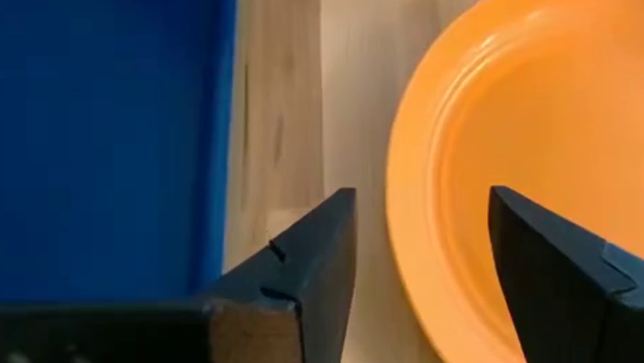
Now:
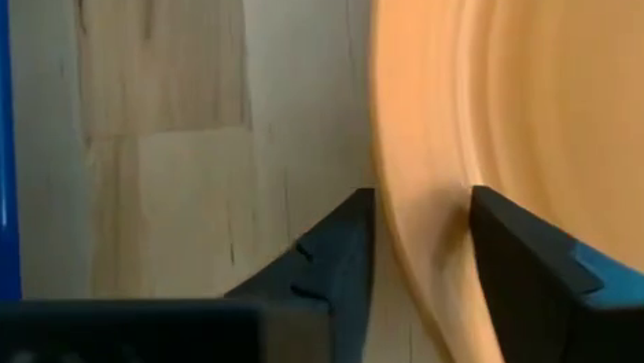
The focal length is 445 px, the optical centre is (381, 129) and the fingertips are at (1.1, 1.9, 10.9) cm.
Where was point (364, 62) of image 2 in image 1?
[382, 173]
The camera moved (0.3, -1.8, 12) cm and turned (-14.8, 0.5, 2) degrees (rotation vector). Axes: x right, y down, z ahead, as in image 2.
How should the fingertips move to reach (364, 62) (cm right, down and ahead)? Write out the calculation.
Same point in image 1: (382, 173)
Lens distortion: small
With the camera's turn undone = (382, 173) rotated by (14.8, -0.5, -2) degrees = (378, 57)
Parallax in x = 378 - 364 = 14 px
Pixels from centre = 378 - 381 = -3 px
Depth = (focal length · move right - pixels from centre · move ahead) / parallax = (445 · 0.3 - (-3) · 12) / 14 = (133.5 - (-36)) / 14 = 169.5 / 14 = 12.1 cm
Right of the camera = (x - centre x) · depth / focal length = (364 - 381) · 12.1 / 445 = -0.5 cm
Down from the camera = (y - centre y) · depth / focal length = (62 - 129) · 12.1 / 445 = -1.8 cm
From the fingertips = (right, down, depth) - fingertips = (-0.5, -1.8, 12.1) - (1.1, 1.9, 10.9) = (-1.6, -3.7, 1.2) cm
Would closing now pinch that exact spot? no
